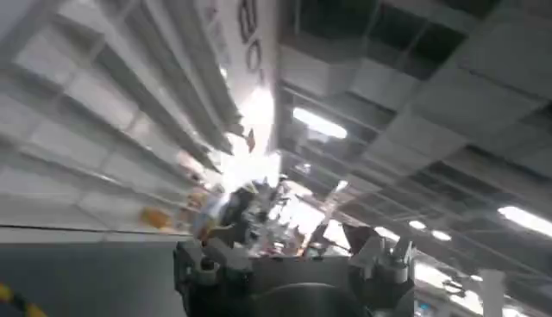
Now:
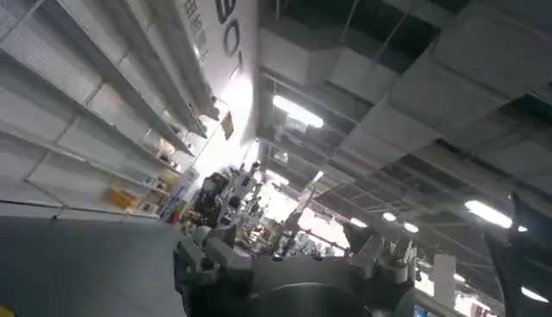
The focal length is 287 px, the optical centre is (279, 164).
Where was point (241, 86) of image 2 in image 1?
[263, 101]
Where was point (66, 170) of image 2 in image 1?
[109, 195]
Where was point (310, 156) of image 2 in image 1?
[333, 166]
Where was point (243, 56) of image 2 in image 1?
[264, 73]
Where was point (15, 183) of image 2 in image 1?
[67, 210]
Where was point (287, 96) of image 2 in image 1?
[307, 109]
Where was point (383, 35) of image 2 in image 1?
[403, 44]
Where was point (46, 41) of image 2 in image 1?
[94, 79]
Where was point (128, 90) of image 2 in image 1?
[163, 117]
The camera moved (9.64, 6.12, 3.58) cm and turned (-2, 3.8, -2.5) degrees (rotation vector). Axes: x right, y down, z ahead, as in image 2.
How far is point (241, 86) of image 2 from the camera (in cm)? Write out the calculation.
Same point in image 1: (263, 101)
Lens distortion: small
Without the rotation = (263, 101) rotated by (2, -3.8, 2.5) degrees = (247, 89)
Parallax in x = 247 - 241 = 6 px, too small to triangulate
Depth by eye ~ 568.4 cm
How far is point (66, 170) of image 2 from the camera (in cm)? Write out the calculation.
Same point in image 1: (109, 195)
Lens distortion: small
Without the rotation = (109, 195) rotated by (2, -3.8, 2.5) degrees = (82, 178)
Parallax in x = 82 - 66 = 16 px
Pixels from centre = 82 - 279 = -197 px
Depth = (focal length * move right - pixels from centre * move ahead) / parallax = (287 * 9.64 - (-197) * 3.58) / 16 = (2766.68 - (-705.26)) / 16 = 3471.94 / 16 = 217.0 cm
